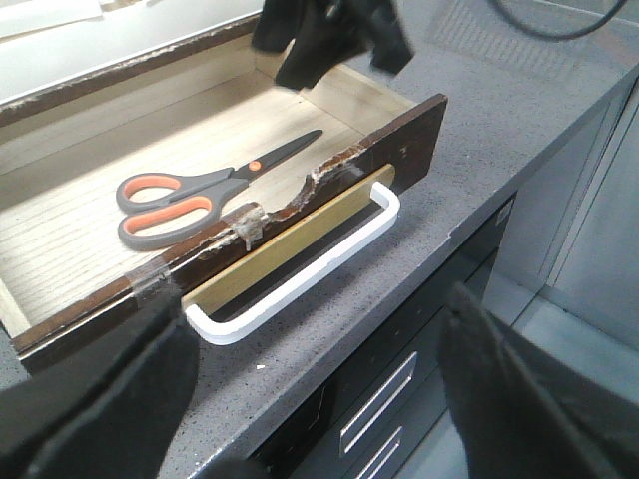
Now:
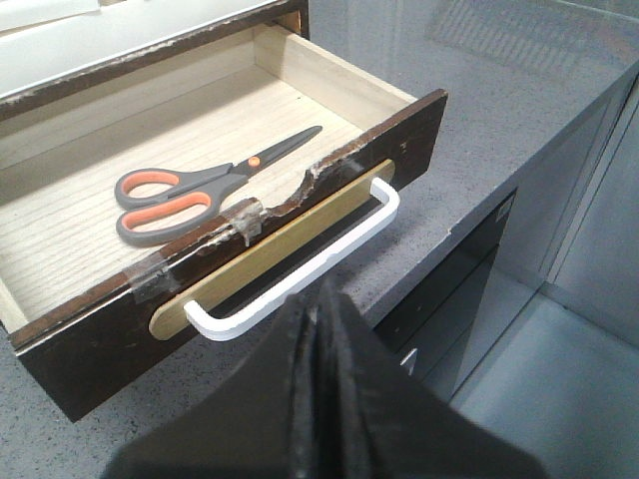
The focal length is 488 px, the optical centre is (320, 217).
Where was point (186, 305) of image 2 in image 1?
[187, 309]
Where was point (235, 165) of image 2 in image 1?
[235, 169]
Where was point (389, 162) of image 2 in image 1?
[390, 166]
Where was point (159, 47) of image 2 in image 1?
[160, 52]
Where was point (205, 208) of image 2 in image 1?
[206, 212]
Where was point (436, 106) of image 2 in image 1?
[436, 111]
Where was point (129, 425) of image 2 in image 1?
hidden
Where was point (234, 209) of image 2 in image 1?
[235, 213]
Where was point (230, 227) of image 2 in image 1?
[231, 231]
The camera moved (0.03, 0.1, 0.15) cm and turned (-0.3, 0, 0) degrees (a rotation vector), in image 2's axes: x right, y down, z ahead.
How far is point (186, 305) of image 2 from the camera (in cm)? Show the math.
Match in image 1: (187, 309)
Lens distortion: small
Without the rotation = (187, 309) rotated by (0.3, 0, 0) degrees = (187, 306)
Shift in x = 187 - 186 = 1 px, too small to triangulate
Depth ≈ 26.7 cm
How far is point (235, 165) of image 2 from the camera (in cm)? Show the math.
Match in image 1: (235, 169)
Lens distortion: small
Without the rotation = (235, 169) rotated by (0.3, 0, 0) degrees = (235, 166)
Shift in y = 166 - 165 = 1 px, too small to triangulate
Depth ≈ 41.2 cm
